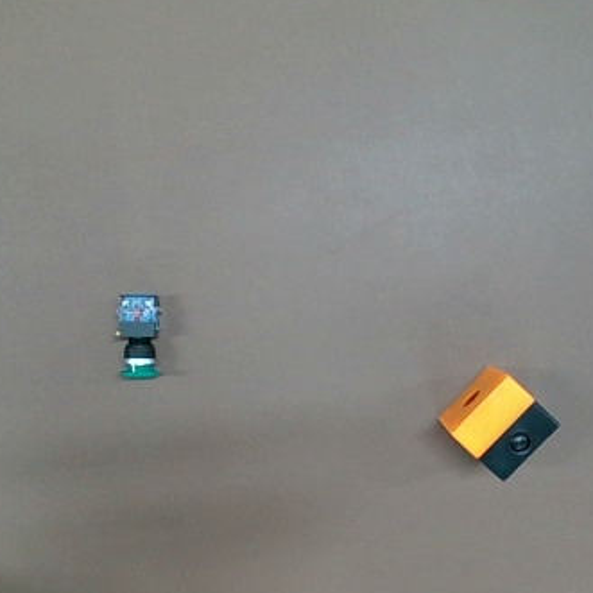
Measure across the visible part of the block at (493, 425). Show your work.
True size ≈ 7.2 cm
Edge pixels: (468, 451), (527, 392)
Size in pixels = √((527 − 468)² + (451 − 392)²) = 83 px
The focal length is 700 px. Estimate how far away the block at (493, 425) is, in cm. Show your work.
Distance = focal length × true size / size in pixels = 700 × 7.2 / 83 = 60.7 cm
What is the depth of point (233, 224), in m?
0.657
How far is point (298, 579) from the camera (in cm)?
70.4
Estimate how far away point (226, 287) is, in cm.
66.6
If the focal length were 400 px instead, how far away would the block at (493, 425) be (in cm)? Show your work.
Distance = focal length × true size / size in pixels = 400 × 7.2 / 83 = 34.7 cm
